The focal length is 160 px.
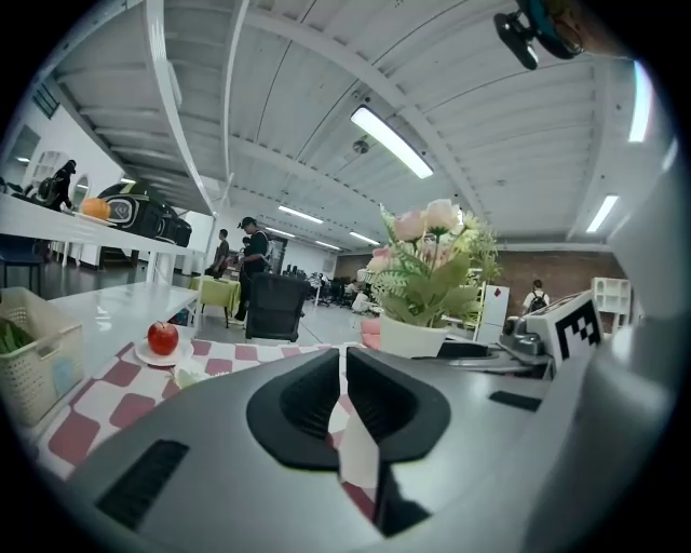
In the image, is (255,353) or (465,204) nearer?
(255,353)

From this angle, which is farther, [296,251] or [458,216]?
[296,251]

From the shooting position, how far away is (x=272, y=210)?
468.1 centimetres

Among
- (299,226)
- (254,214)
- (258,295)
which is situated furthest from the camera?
(299,226)

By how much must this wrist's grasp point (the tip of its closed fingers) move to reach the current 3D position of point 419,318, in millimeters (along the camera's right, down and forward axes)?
(65, -8, 33)

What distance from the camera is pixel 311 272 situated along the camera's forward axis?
19.890 feet

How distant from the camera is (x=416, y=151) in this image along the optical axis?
4.827 feet

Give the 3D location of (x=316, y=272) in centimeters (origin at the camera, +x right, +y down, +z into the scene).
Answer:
(-98.8, 10.2, 615.5)

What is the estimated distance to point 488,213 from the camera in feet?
8.476

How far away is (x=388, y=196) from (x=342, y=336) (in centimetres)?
294.4

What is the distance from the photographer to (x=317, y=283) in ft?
17.641

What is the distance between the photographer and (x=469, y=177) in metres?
1.924

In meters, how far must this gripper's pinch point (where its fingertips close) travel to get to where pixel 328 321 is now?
3.883

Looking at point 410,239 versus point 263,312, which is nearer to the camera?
point 410,239

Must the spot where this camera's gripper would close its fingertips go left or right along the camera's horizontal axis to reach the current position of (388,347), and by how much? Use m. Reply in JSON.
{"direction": "right", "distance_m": 0.040}

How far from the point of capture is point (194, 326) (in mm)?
1441

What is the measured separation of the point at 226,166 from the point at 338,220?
3849mm

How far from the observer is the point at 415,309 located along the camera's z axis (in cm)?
14.6

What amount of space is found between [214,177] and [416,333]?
218.3 centimetres

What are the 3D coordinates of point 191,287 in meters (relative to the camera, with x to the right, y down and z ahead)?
(-2.052, 0.244, 1.736)

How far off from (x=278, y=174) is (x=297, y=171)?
0.659 meters

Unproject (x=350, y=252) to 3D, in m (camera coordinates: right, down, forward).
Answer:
(0.282, -0.666, 6.017)

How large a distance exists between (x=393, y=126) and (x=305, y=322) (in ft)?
11.937

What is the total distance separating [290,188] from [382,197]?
208.2 centimetres

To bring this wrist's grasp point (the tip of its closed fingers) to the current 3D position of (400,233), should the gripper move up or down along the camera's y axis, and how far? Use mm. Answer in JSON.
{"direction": "up", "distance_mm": 89}

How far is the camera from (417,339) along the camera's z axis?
5.54 inches

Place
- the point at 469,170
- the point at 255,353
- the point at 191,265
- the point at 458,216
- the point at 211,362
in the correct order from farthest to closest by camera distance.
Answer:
the point at 191,265 > the point at 469,170 > the point at 255,353 > the point at 211,362 > the point at 458,216
